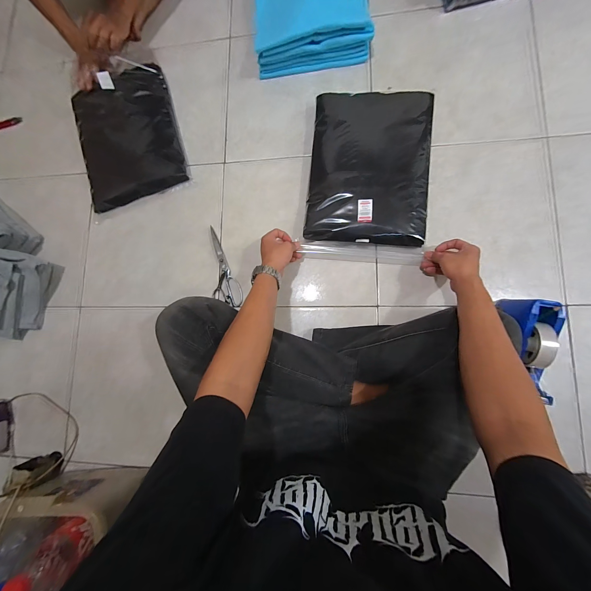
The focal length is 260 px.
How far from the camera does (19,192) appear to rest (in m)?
0.722

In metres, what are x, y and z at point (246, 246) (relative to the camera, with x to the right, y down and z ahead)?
(-0.126, -0.128, 0.666)

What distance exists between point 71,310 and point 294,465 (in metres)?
0.700

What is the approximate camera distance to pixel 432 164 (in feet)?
2.051

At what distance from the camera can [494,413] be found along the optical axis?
13.05 inches

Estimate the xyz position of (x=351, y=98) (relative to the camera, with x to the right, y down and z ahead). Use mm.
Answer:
(133, -466, 610)

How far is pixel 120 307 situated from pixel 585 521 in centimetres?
85.0

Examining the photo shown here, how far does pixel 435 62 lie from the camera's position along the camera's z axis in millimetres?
651

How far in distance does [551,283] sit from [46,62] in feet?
4.981

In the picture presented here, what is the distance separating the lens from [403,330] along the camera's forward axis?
20.26 inches

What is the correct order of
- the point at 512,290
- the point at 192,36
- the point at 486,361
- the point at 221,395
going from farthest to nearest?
the point at 192,36, the point at 512,290, the point at 486,361, the point at 221,395

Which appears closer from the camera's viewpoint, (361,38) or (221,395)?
(221,395)

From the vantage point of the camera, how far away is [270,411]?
0.426m

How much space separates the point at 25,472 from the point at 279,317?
64.7 cm

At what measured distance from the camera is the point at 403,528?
11.29 inches

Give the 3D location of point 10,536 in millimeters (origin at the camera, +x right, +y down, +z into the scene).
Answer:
(-485, 411, 440)

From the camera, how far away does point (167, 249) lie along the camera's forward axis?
2.260ft

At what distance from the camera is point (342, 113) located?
61.5 centimetres

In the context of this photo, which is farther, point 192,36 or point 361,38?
point 192,36

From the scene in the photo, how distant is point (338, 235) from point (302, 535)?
1.681 feet

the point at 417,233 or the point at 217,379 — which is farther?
the point at 417,233

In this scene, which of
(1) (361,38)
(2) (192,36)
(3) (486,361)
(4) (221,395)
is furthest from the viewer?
(2) (192,36)

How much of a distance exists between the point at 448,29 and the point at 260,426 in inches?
39.84
